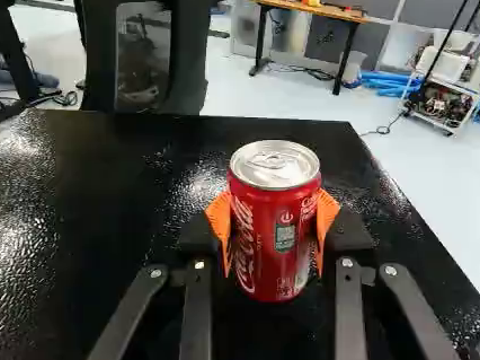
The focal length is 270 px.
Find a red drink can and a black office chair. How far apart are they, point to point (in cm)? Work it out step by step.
Red drink can: at (274, 210), depth ≈ 14.6 cm
Black office chair: at (144, 31), depth ≈ 50.6 cm
Gap in the image plane ≈ 35.8 cm
Depth gap = 50.6 - 14.6 = 36.0 cm
Total distance = √(gap in the image plane² + depth gap²) = √(35.8² + 36.0²) = 50.8 cm
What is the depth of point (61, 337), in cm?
16.6
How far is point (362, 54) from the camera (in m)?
2.745
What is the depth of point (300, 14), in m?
2.899
